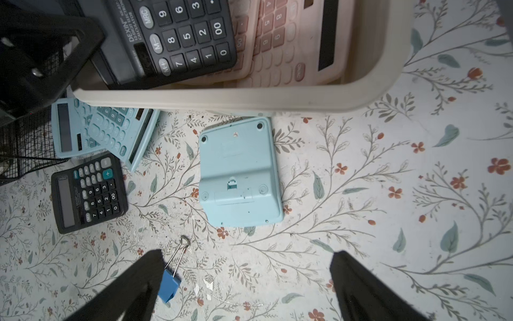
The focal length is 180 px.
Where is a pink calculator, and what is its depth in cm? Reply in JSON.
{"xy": [303, 29], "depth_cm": 18.8}
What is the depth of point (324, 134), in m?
0.244
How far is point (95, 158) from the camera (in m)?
0.370
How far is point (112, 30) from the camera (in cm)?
16.9
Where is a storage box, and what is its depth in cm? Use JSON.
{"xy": [382, 25], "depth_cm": 10.1}
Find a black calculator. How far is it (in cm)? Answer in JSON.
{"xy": [89, 201], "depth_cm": 36.5}
